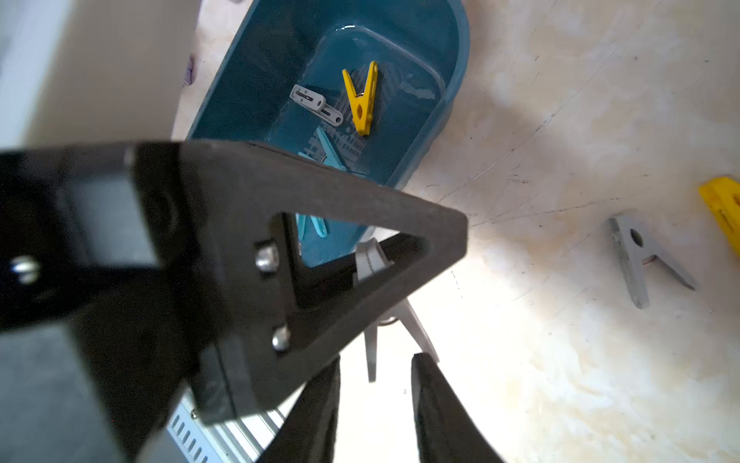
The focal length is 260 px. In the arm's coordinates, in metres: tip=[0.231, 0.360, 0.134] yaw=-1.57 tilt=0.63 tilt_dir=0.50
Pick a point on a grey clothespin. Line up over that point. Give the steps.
Grey clothespin: at (638, 248)
Going straight down, the gripper lands at: (427, 309)
Gap right in the picture ~ 0.129 m
Gap up in the picture ~ 0.046 m
Picture right, in the arm's axes = (cos(yaw), sin(yaw)) = (cos(-1.57), sin(-1.57)) = (0.001, -1.000)
Picture up, in the arm's axes = (-sin(yaw), cos(yaw)) = (1.000, 0.001)
Move = gap right * picture right + gap up * picture up = 0.129 * (0.001, -1.000) + 0.046 * (1.000, 0.001) = (0.046, -0.129) m
Goal = tip + move = (0.231, 0.360) + (0.046, -0.129) = (0.277, 0.231) m
Distance to move = sqrt(0.046**2 + (-0.129)**2) = 0.137 m
Lined up already (within 0.02 m)? 0.137 >= 0.02, so no
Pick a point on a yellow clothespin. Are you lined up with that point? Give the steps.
Yellow clothespin: at (360, 102)
Going straight down, the gripper lands at: (427, 309)
Gap right in the picture ~ -0.049 m
Gap up in the picture ~ 0.156 m
Picture right, in the arm's axes = (cos(yaw), sin(yaw)) = (cos(-1.57), sin(-1.57)) = (0.001, -1.000)
Picture up, in the arm's axes = (-sin(yaw), cos(yaw)) = (1.000, 0.001)
Move = gap right * picture right + gap up * picture up = -0.049 * (0.001, -1.000) + 0.156 * (1.000, 0.001) = (0.156, 0.049) m
Goal = tip + move = (0.231, 0.360) + (0.156, 0.049) = (0.387, 0.409) m
Distance to move = sqrt(0.156**2 + 0.049**2) = 0.164 m
Lined up (within 0.02 m)? 0.164 >= 0.02, so no
